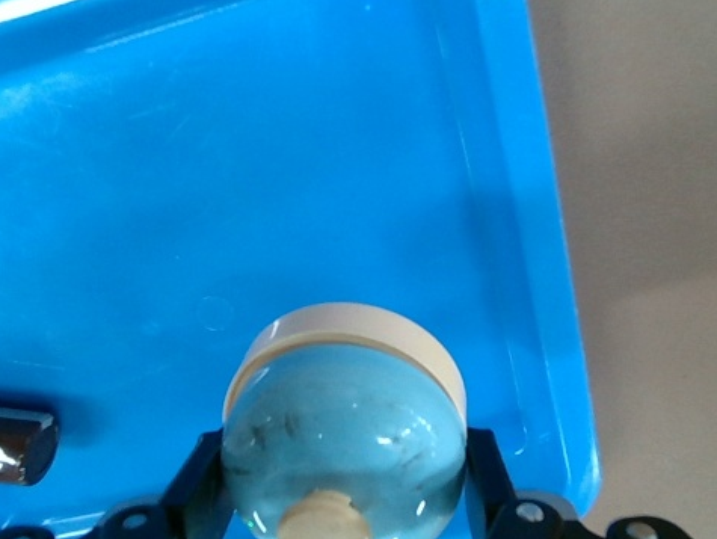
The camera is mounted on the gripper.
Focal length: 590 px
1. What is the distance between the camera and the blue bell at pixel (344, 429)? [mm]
124 mm
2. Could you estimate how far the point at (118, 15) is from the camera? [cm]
18.0 cm
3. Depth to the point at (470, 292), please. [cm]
22.9 cm
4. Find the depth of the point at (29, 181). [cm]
22.1 cm
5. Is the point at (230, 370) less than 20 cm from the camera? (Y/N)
N
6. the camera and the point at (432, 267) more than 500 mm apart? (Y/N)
N
